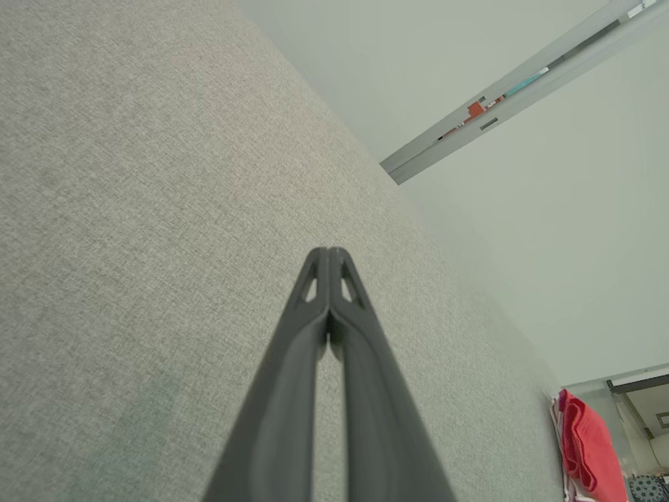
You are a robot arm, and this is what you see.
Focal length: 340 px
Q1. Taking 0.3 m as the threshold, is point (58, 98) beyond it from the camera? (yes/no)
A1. no

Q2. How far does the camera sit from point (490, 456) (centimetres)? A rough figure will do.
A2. 33 cm

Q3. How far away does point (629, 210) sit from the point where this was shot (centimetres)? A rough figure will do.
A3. 76 cm

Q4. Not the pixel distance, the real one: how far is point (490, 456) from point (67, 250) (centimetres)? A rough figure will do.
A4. 38 cm

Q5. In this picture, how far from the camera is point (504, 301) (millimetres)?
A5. 984 mm

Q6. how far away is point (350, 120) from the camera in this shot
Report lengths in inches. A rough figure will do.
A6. 29 in

